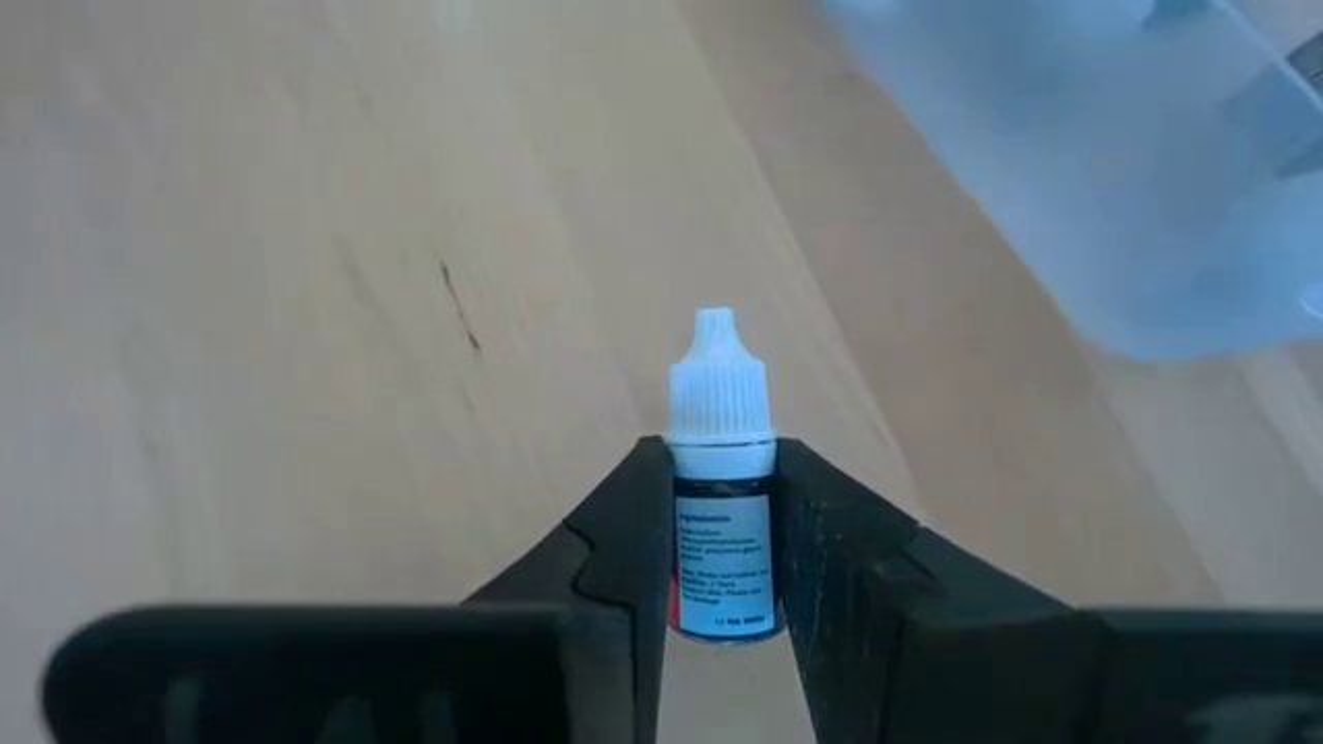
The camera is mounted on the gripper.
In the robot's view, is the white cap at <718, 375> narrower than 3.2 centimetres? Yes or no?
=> Yes
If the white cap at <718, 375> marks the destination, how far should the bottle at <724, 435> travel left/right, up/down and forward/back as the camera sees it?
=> 0.1 centimetres left / 0.9 centimetres up / 0.2 centimetres forward
